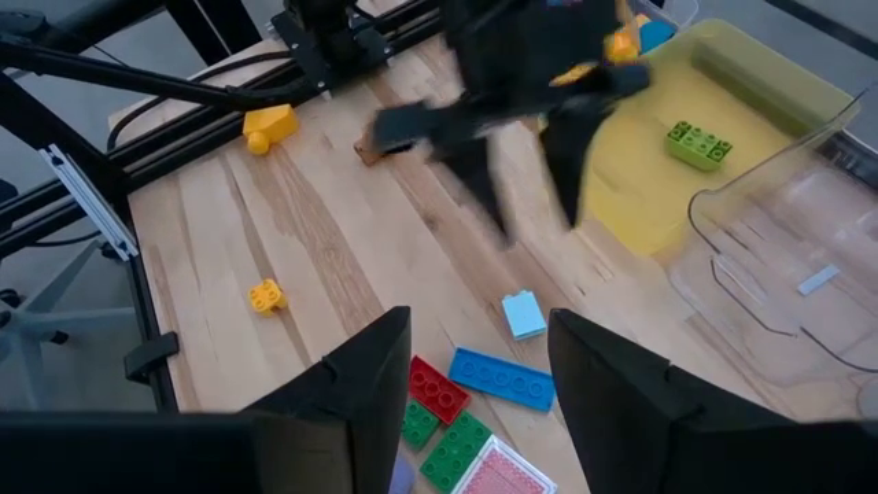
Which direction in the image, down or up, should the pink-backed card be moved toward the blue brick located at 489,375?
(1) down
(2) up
(2) up
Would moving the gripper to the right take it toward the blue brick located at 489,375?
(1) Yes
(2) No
(1) Yes
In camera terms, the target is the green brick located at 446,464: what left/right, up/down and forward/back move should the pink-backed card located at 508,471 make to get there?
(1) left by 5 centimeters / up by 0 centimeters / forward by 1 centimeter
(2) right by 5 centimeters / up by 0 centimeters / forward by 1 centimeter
(1) left by 5 centimeters / up by 0 centimeters / forward by 1 centimeter
